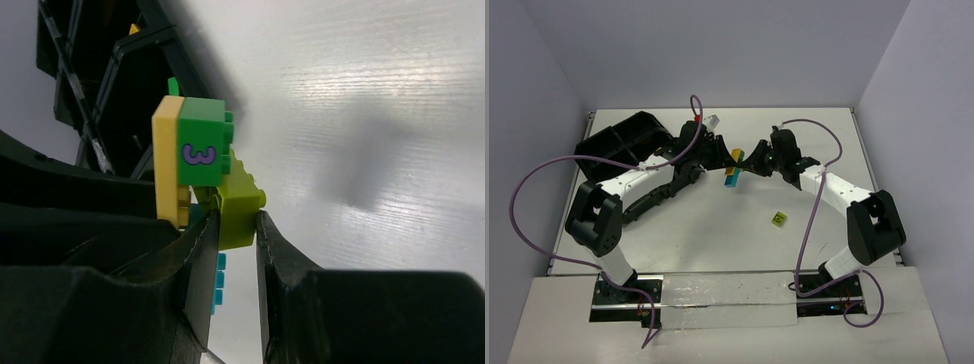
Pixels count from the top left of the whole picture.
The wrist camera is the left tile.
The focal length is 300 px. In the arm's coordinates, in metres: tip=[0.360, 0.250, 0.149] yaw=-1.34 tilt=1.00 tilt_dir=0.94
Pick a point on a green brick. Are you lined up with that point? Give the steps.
Green brick: at (203, 135)
Where the gripper would land, going straight down: (360, 182)
Error right in the image ≈ 0.002 m
Error up in the image ≈ 0.042 m
Image right, in the arm's axes = (cos(yaw), sin(yaw)) = (cos(-1.34), sin(-1.34)) = (0.229, -0.973)
Image up, in the arm's axes = (-sin(yaw), cos(yaw)) = (0.973, 0.229)
Move = error right × image right + error up × image up = 0.002 × (0.229, -0.973) + 0.042 × (0.973, 0.229) = (0.041, 0.008) m
Target = tip + move = (0.360, 0.250) + (0.041, 0.008) = (0.401, 0.258) m
Length of the move = √(0.041² + 0.008²) = 0.042 m
Lined up (within 0.02 m)? 0.042 ≥ 0.02, so no
